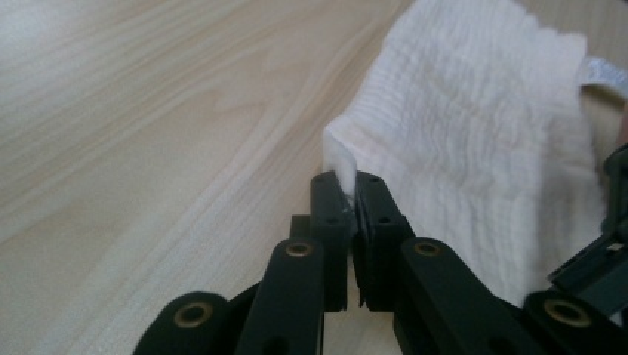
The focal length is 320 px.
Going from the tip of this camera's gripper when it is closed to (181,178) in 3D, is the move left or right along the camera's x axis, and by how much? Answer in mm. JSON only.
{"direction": "left", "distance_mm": 63}

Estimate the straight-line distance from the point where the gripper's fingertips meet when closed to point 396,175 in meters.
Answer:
0.044

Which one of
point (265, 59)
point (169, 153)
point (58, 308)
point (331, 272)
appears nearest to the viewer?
point (331, 272)

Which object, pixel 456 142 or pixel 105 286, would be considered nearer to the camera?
pixel 105 286

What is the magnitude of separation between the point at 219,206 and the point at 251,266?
0.027 meters

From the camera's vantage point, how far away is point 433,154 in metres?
0.166

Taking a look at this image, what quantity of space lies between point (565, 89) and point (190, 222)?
262mm

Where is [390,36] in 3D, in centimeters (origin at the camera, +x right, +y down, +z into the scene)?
(5.0, -9.2, 20.9)

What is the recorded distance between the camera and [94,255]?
10.8 cm

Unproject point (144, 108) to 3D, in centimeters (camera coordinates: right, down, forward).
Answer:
(-7.3, -3.0, 13.8)

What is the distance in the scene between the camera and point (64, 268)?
0.104 m

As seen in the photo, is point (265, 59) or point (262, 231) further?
point (265, 59)

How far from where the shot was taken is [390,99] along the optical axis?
0.174m

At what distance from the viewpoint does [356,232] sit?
0.291ft

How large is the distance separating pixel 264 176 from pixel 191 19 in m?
0.100

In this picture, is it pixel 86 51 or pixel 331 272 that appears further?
pixel 86 51

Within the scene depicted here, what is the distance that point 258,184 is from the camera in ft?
0.448

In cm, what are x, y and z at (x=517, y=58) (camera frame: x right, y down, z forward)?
(14.5, -8.5, 22.7)

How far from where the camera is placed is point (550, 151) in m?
0.195

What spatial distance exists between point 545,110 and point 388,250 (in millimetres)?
201

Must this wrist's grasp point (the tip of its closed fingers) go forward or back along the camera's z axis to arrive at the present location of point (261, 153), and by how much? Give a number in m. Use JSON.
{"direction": "forward", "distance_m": 0.031}

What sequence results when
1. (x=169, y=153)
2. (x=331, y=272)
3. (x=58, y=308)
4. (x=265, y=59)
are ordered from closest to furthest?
(x=331, y=272) → (x=58, y=308) → (x=169, y=153) → (x=265, y=59)

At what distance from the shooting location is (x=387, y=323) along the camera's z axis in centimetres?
12.3

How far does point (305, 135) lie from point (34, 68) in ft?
0.385

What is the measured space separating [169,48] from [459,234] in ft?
0.536

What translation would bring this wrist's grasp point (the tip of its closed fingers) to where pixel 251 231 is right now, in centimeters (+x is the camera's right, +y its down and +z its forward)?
(-3.4, 1.4, 1.3)

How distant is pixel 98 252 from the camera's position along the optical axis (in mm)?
108
